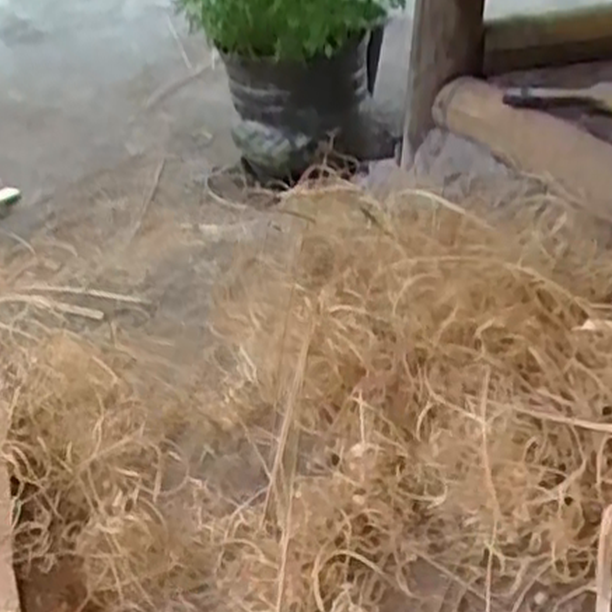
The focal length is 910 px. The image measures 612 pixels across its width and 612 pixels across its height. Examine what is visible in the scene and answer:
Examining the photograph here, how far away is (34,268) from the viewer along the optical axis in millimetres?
1256

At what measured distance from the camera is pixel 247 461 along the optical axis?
88.7cm

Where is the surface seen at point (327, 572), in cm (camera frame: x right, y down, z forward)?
(1.7, 21.1, 70.8)

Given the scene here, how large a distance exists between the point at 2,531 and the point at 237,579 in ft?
0.609

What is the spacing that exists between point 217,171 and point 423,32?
459 millimetres

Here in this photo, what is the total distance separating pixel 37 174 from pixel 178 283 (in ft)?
1.961

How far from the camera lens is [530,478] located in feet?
2.487

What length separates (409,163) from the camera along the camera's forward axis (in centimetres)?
129.2

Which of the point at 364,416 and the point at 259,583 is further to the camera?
the point at 364,416

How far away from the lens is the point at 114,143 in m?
1.669

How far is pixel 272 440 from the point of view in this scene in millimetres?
813

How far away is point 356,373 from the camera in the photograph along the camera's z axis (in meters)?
0.899

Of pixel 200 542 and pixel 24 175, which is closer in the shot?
pixel 200 542

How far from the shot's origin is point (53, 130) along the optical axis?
171.9 centimetres

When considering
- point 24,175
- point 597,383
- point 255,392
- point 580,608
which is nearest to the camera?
point 580,608

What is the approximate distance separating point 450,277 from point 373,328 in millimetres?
134

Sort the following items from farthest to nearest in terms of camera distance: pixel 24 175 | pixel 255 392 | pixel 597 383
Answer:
pixel 24 175 > pixel 255 392 > pixel 597 383

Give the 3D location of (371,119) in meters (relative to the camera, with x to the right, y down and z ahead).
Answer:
(0.106, -0.297, 1.493)

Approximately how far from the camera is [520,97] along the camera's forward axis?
3.795 feet

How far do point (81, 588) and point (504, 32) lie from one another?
2.844 feet

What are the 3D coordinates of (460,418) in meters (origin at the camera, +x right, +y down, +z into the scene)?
(0.137, 0.100, 0.804)

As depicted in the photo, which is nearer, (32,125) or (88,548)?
(88,548)

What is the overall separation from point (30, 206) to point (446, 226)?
0.809 metres
